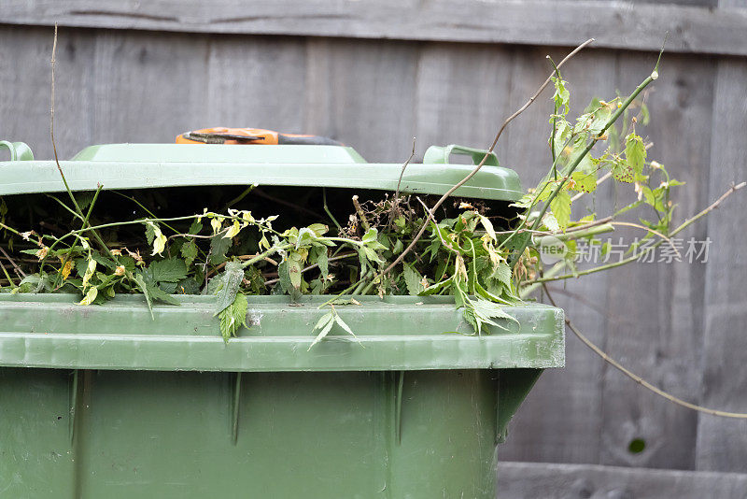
(1) Give me the range from the camera to the vertical fence plank @ 659,284.
A. 0.62 m
B. 1.28 m
Solution: B
(2) Does the camera see the orange tool handle from a shorter distance than pixel 28,5?
A. Yes
B. No
Solution: A
(3) Estimate the true distance between pixel 190,49 and the green leaf @ 229,286.
A. 1.16 m
B. 2.34 m
C. 4.72 m
D. 0.57 m
Solution: D
(4) Checking: how far is the thin branch @ 485,158 from my camera right now?
A. 0.81 m
B. 1.36 m
C. 0.48 m
D. 0.29 m
Solution: A
(5) Could you estimate how far the green leaf @ 229,286 is from the camera?
A. 1.31 m
B. 0.78 m
Solution: B
(6) Quick one: depth of pixel 190,49?
A. 1.27 m
B. 2.35 m
C. 0.37 m
D. 0.69 m
Solution: A
(7) Would you say pixel 246,65 lies more than 1.7 m from where the camera is?
A. No
B. Yes
Solution: A
(8) How far off is pixel 152,66 from whoever took this picture?
A. 1.96 m
B. 0.53 m
C. 0.82 m
D. 1.27 m
Solution: D
